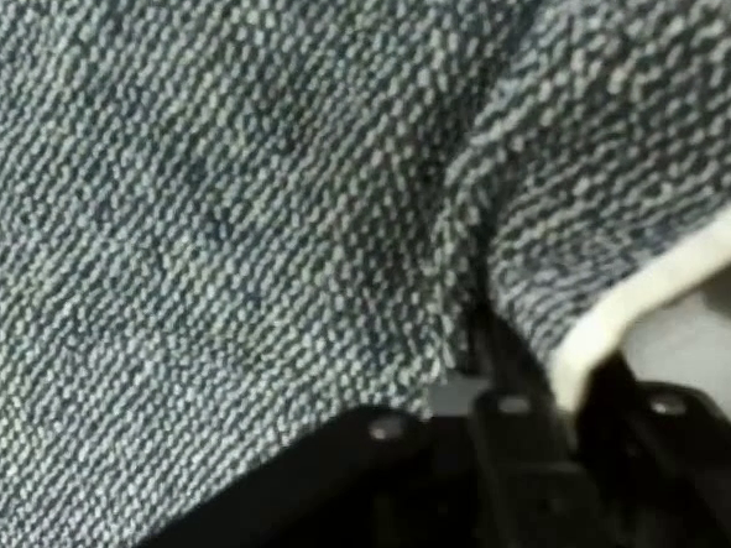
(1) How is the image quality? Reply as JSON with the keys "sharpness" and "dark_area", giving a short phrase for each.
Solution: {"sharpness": "somewhat soft, but the weave is visible", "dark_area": "bottom of the image"}
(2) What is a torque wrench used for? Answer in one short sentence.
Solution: It tightens bolts or nuts to a set amount of turning force.
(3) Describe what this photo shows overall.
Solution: A blue-grey textured cloth fills most of the view, with a fold on the right and a pale cream edge. Black gripper parts are at the bottom, close against the cloth near the fold.
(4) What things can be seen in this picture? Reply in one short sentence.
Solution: A blue-grey textured cloth with a cream edge and black gripper parts are in view.
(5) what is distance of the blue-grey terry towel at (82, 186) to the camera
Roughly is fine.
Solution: approx. 193 mm
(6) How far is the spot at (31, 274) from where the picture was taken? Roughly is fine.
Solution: approx. 205 mm
